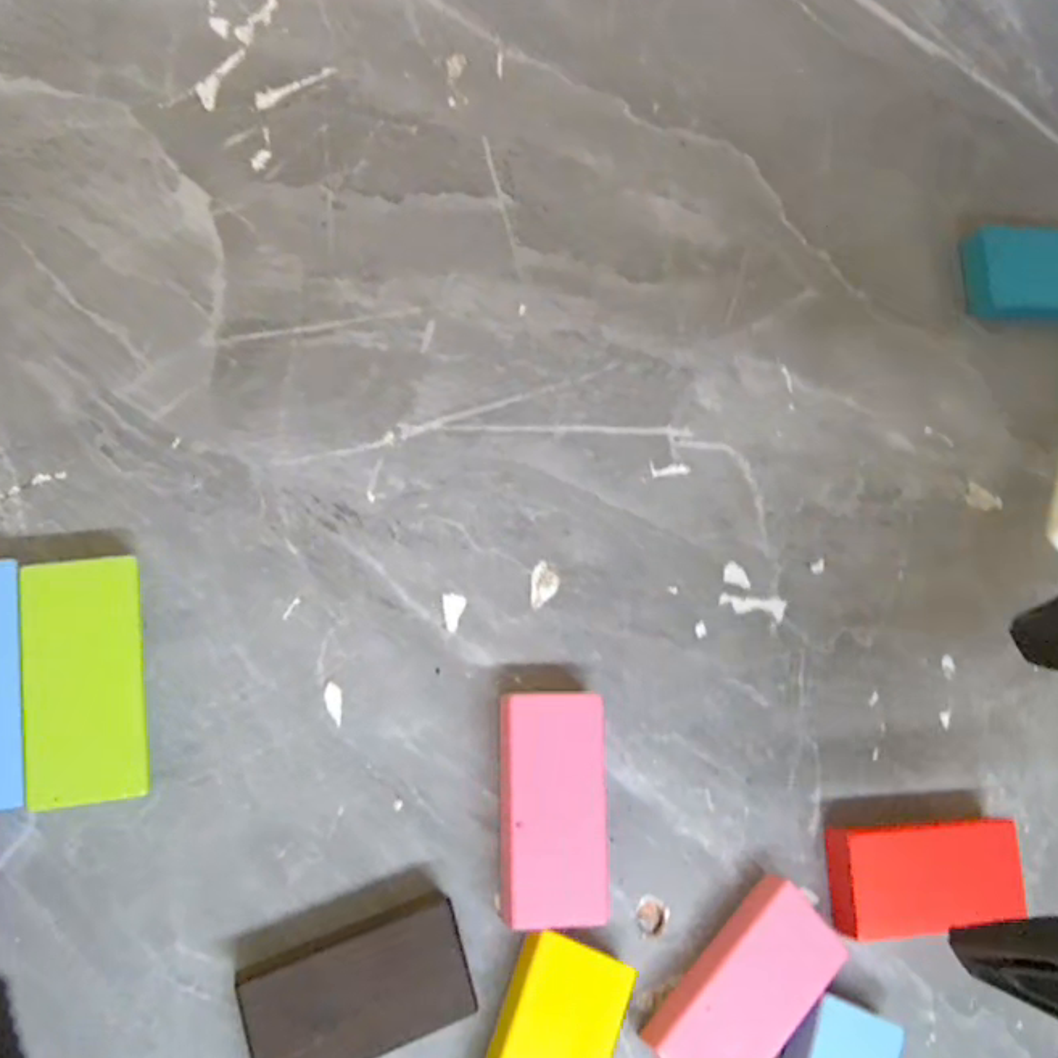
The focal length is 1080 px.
Operator: After releasing the teal block at (1034, 274), which way in the camera image should the wrist move to get to the dark brown block at (347, 999), right or left?
Robot: left
Operator: In the camera's view, should the gripper head right or left to get from the dark brown block at (347, 999) to the teal block at (1034, 274)?
Robot: right
